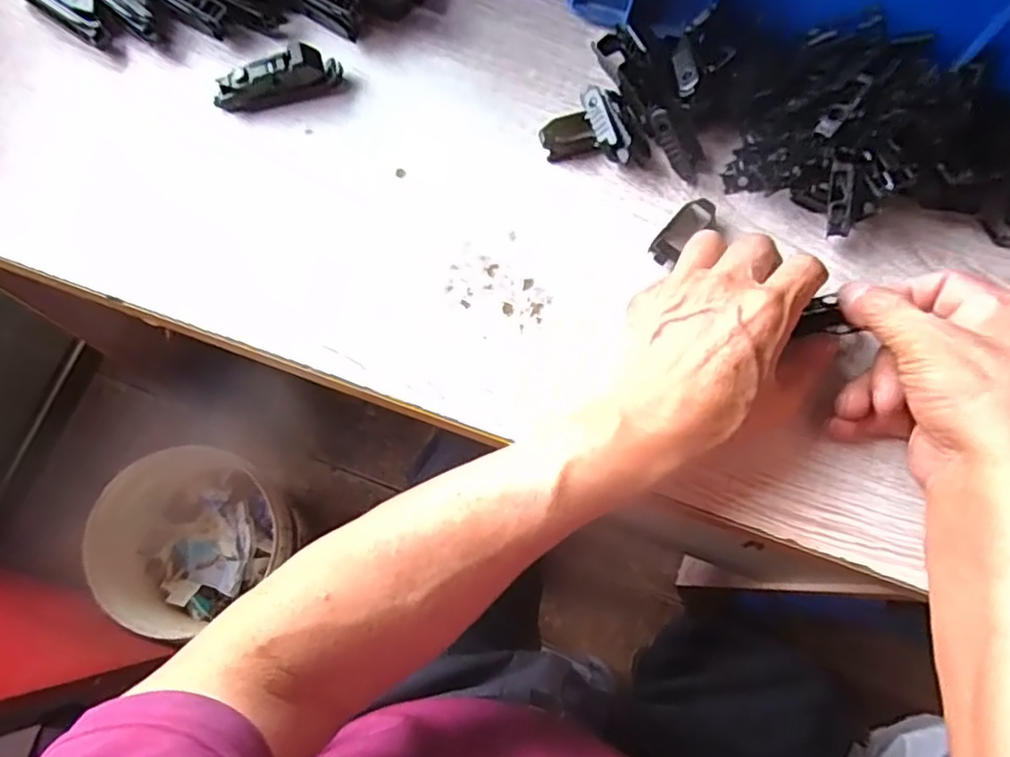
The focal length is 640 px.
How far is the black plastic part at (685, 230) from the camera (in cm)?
38.4
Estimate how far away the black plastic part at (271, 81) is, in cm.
39.3
